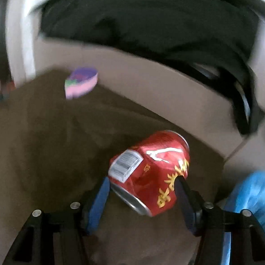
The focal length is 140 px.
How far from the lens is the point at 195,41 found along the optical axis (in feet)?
0.54

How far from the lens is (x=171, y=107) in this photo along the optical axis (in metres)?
0.27

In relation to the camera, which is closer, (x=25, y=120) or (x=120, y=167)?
(x=120, y=167)

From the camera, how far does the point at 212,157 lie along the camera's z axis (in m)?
0.23

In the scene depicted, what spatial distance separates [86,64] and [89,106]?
0.16m

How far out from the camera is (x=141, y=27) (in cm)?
19.4

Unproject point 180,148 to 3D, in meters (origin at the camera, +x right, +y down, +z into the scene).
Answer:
(0.058, 0.018, 0.158)

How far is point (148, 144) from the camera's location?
15.7 cm

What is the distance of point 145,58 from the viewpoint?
24.2 centimetres

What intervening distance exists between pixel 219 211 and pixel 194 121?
0.21 m

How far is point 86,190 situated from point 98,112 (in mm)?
155

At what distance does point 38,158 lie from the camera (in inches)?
6.97

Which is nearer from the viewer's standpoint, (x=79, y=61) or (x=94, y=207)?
(x=94, y=207)

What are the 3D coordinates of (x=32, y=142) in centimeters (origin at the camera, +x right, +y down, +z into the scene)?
(-17.4, 1.3, 19.4)

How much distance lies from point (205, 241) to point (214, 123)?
0.23m

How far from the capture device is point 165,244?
124 millimetres

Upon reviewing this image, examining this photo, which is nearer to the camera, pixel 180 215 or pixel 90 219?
pixel 90 219
